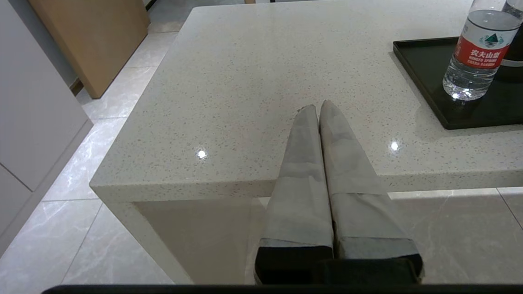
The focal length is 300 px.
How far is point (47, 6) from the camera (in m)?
1.335
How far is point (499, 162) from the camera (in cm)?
37.3
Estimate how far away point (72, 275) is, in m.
0.935
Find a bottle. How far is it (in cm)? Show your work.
Location: (484, 40)
Edges: (466, 18), (511, 41)
Span in the image = sqrt((511 - 466)^2 + (41 - 18)^2) = 51 px
Actual span: about 6.4 cm
Distance from the camera = focal length * actual span / span in the image = 300 * 6.4 / 51 = 37.6 cm
